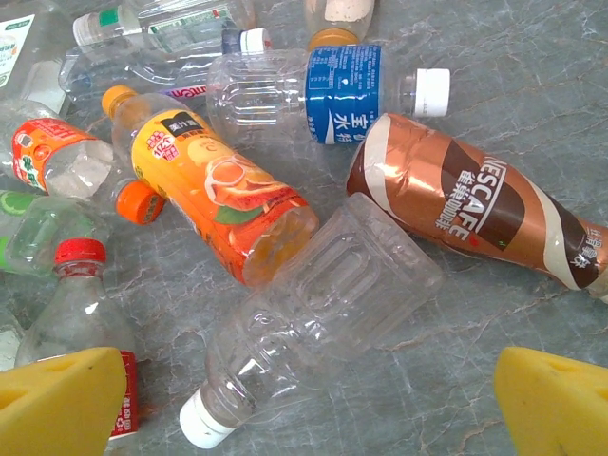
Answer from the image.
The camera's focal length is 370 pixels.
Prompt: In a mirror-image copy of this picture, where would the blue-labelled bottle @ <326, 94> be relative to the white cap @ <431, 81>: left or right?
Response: right

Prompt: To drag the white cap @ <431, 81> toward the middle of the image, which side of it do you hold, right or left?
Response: left

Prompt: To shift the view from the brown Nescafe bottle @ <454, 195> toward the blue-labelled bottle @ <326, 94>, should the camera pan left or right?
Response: left

